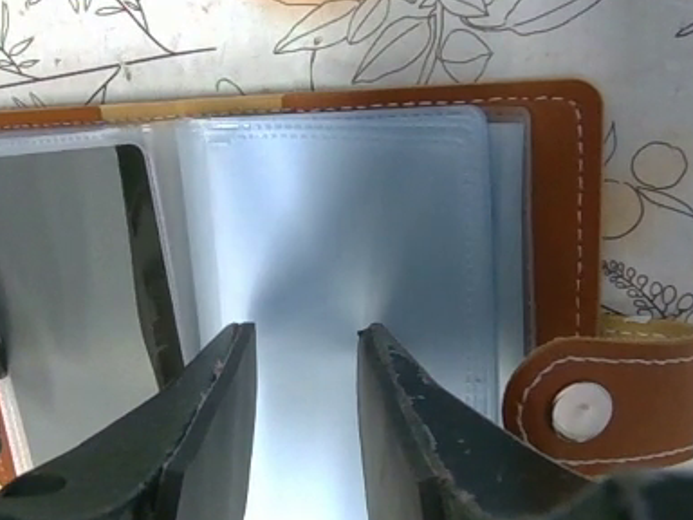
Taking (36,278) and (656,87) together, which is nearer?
(656,87)

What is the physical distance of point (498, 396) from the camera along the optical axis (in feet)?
0.49

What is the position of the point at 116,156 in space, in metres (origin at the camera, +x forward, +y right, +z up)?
(0.162, -0.049, 0.022)

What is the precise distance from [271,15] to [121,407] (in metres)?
0.10

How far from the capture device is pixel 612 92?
13.1cm

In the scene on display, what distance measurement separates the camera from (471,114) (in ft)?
0.44

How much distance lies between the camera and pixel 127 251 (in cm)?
16.8

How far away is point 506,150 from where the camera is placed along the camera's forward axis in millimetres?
136

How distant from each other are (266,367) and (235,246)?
27mm

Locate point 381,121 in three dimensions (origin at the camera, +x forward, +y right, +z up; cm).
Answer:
(14.1, 0.6, 2.5)

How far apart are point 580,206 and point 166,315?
8.9 centimetres

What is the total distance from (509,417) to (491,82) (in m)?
0.06

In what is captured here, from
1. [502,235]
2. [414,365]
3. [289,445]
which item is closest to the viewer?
[414,365]

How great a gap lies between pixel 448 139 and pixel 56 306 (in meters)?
0.10

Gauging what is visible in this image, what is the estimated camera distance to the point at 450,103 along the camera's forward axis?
0.14 m

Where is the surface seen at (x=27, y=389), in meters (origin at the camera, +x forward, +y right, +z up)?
(0.191, -0.079, -0.032)

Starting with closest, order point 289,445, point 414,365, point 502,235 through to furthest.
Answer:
point 414,365, point 502,235, point 289,445

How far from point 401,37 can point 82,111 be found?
7.6 cm

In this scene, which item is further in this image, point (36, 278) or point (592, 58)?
point (36, 278)

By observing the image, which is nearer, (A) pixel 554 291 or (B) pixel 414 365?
(B) pixel 414 365

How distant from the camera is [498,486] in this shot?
75 mm

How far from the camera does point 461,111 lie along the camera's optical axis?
0.447 ft

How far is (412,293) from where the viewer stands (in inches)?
5.84
